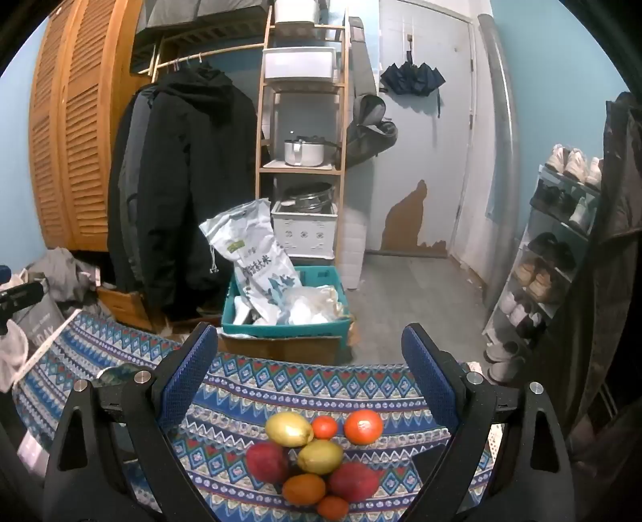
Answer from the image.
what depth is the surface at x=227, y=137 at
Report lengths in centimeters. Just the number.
75.0
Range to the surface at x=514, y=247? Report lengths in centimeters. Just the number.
102.6
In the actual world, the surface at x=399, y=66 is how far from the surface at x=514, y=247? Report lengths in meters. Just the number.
1.282
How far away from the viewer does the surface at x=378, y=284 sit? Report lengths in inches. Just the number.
56.5
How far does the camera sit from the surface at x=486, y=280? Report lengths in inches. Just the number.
54.4
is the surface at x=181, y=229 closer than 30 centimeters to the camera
No
